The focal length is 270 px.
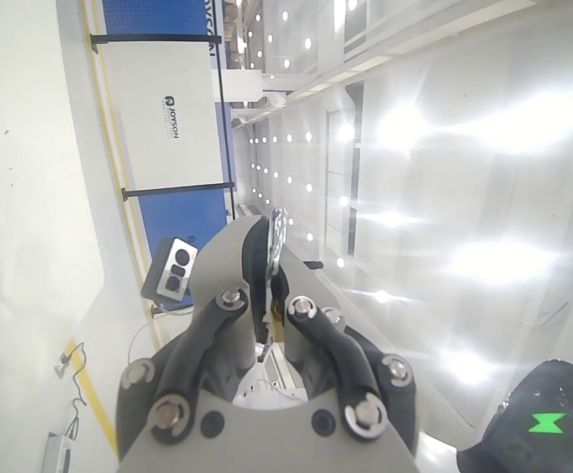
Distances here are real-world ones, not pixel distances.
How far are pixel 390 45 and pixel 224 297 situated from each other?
518.2 cm

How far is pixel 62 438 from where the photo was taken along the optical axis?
1.075 meters

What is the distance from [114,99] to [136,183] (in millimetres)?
806

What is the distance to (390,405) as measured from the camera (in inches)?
2.60

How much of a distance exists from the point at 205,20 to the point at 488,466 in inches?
129.44

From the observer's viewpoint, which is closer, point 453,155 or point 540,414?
point 540,414

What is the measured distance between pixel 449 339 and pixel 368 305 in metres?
1.582

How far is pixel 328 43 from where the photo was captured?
16.052 ft

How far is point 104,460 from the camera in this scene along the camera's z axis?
1504mm

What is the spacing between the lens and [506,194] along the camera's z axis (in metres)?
3.666

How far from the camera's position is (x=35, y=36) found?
1.168 ft

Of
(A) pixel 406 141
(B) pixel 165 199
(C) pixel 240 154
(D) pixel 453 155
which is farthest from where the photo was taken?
(C) pixel 240 154

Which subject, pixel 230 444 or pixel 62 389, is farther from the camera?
pixel 62 389

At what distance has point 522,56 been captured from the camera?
3.298m

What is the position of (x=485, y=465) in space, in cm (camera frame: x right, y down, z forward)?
(33.5, 38.3, 40.8)

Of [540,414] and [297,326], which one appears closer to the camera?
[297,326]

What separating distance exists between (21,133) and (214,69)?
272.7 cm

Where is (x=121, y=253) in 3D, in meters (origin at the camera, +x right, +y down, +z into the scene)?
(-1.681, 0.168, 2.601)

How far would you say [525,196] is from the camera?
11.756 feet

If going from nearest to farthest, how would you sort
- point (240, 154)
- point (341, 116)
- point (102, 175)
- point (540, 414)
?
point (540, 414)
point (102, 175)
point (341, 116)
point (240, 154)

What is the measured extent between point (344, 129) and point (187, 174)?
375.8 cm

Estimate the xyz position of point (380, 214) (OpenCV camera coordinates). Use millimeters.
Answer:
(1796, -421, 5099)

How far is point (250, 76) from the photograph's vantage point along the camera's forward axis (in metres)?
5.364
